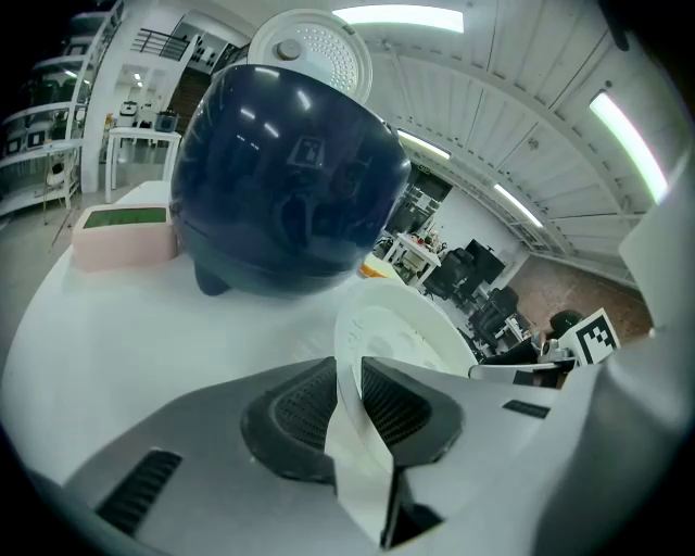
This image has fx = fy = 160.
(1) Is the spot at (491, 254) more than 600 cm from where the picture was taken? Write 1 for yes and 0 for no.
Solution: 0
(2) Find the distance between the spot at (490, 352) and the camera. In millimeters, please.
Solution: Close to 2108 mm.
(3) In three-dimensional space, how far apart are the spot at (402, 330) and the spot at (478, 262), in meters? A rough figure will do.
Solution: Just about 5.08 m.
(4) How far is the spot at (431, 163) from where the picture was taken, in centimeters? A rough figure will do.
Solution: Its depth is about 354 cm.
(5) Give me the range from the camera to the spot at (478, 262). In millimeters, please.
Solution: About 3833 mm from the camera.
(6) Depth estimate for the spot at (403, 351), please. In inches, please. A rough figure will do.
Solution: It's roughly 7 in from the lens.
